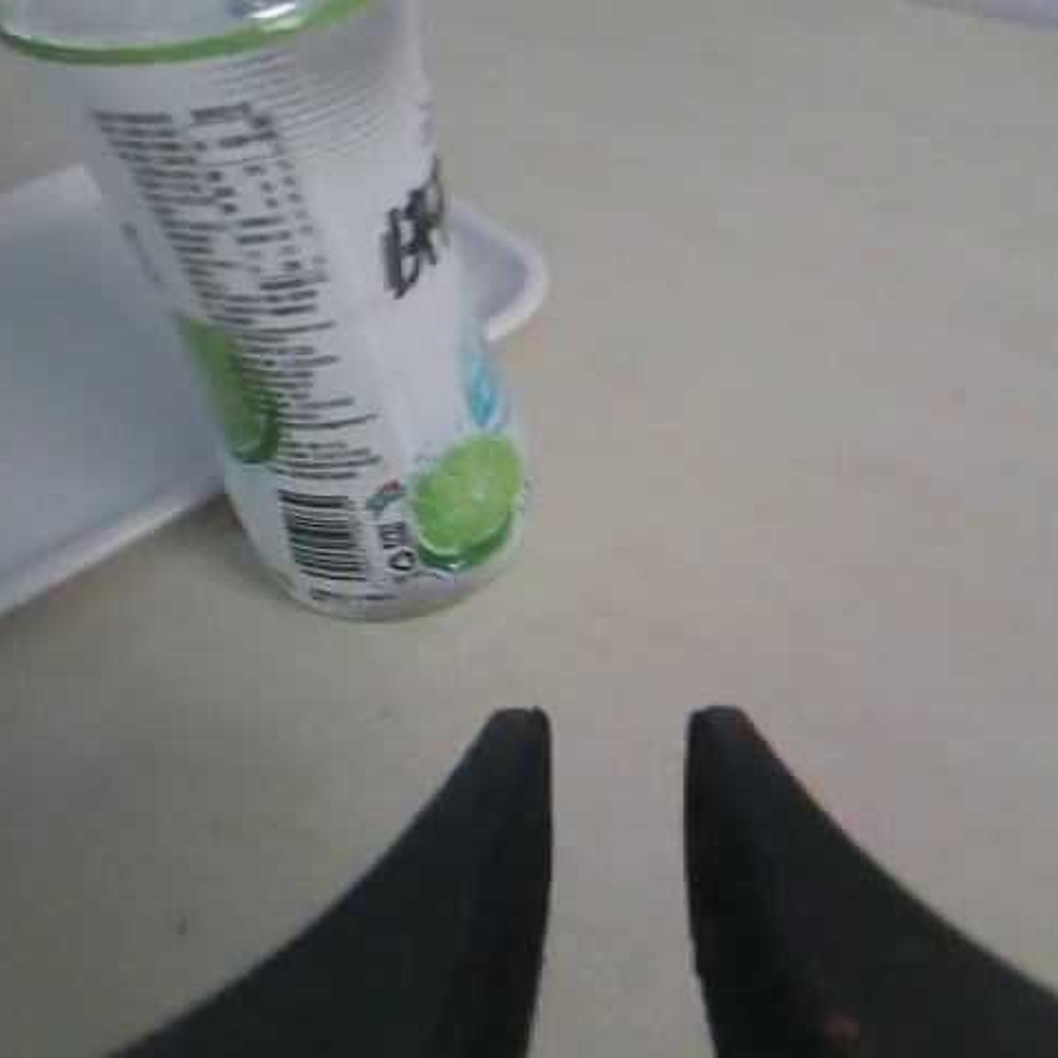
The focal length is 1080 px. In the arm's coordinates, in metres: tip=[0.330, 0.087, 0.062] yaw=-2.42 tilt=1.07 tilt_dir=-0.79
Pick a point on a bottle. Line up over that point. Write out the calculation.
Bottle: at (256, 131)
Where the gripper would land: (663, 1040)
Error right in the image ≈ -0.055 m
Error up in the image ≈ 0.103 m
Image right, in the arm's axes = (cos(yaw), sin(yaw)) = (cos(-2.42), sin(-2.42)) = (-0.751, -0.661)
Image up, in the arm's axes = (-sin(yaw), cos(yaw)) = (0.661, -0.751)
Move = error right × image right + error up × image up = -0.055 × (-0.751, -0.661) + 0.103 × (0.661, -0.751) = (0.109, -0.041) m
Target = tip + move = (0.330, 0.087) + (0.109, -0.041) = (0.439, 0.046) m
Distance to move = √(0.109² + (-0.041)²) = 0.116 m
Already lined up (within 0.02 m)? 0.116 ≥ 0.02, so no
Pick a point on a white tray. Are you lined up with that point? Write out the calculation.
White tray: at (62, 439)
Where the gripper would land: (663, 1040)
Error right in the image ≈ -0.169 m
Error up in the image ≈ 0.163 m
Image right, in the arm's axes = (cos(yaw), sin(yaw)) = (cos(-2.42), sin(-2.42)) = (-0.751, -0.661)
Image up, in the arm's axes = (-sin(yaw), cos(yaw)) = (0.661, -0.751)
Move = error right × image right + error up × image up = -0.169 × (-0.751, -0.661) + 0.163 × (0.661, -0.751) = (0.235, -0.011) m
Target = tip + move = (0.330, 0.087) + (0.235, -0.011) = (0.565, 0.076) m
Distance to move = √(0.235² + (-0.011)²) = 0.235 m
Lined up (within 0.02 m)? 0.235 ≥ 0.02, so no
